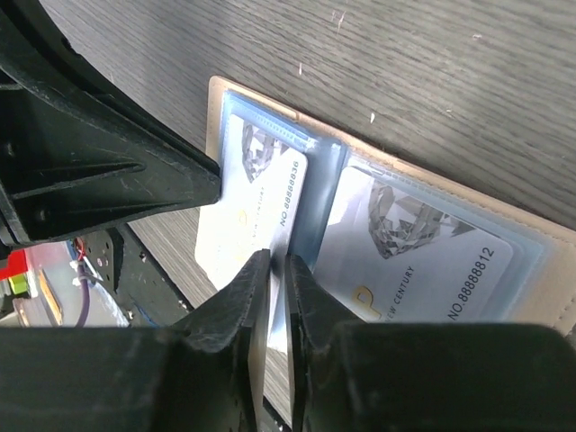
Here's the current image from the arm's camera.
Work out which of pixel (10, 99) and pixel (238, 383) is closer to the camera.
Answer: pixel (238, 383)
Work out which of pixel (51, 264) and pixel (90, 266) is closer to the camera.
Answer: pixel (90, 266)
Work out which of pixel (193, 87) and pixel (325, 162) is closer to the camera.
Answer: pixel (325, 162)
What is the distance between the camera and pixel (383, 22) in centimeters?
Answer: 11.4 centimeters
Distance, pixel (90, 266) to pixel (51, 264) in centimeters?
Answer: 22.6 centimeters
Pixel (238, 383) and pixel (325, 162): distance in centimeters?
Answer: 8.9 centimeters
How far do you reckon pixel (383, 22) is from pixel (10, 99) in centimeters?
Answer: 12.4 centimeters
